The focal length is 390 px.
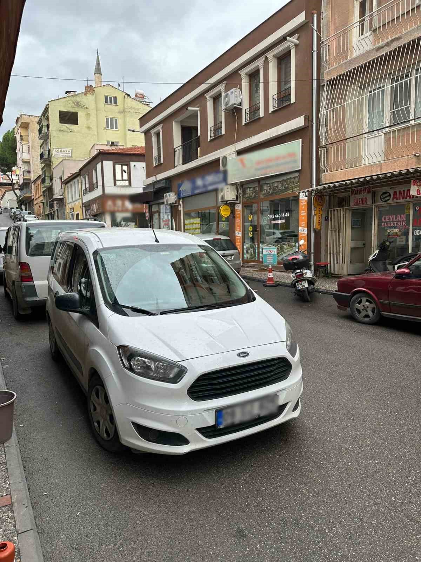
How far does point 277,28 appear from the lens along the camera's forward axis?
14430mm

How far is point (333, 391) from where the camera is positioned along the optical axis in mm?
4332

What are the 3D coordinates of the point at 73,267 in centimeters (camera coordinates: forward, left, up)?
(445, 157, 15)

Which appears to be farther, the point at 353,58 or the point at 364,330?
the point at 353,58

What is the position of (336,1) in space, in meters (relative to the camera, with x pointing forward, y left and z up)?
(12.80, -4.14, 9.18)

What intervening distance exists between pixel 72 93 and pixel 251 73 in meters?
42.3

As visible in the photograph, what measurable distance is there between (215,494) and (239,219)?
15.5 meters

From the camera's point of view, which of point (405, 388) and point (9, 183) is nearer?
point (405, 388)

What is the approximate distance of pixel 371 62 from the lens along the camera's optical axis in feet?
38.5

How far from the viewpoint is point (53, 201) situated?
51219 mm

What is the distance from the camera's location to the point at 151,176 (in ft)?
84.8

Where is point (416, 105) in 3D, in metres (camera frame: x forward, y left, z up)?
(10.70, -5.68, 4.83)

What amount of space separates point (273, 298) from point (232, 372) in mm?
7528

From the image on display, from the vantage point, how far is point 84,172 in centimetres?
3888

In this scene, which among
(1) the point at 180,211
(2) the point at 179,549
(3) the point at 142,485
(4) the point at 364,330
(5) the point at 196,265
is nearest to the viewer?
(2) the point at 179,549

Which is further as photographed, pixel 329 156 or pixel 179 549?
pixel 329 156

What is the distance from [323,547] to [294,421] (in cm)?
145

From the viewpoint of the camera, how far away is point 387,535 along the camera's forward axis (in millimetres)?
2293

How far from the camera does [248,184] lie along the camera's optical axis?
16.9 m

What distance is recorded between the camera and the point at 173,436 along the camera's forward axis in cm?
274

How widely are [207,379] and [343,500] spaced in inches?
47.3

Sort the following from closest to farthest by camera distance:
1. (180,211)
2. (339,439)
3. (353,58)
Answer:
1. (339,439)
2. (353,58)
3. (180,211)

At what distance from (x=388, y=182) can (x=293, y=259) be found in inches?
170
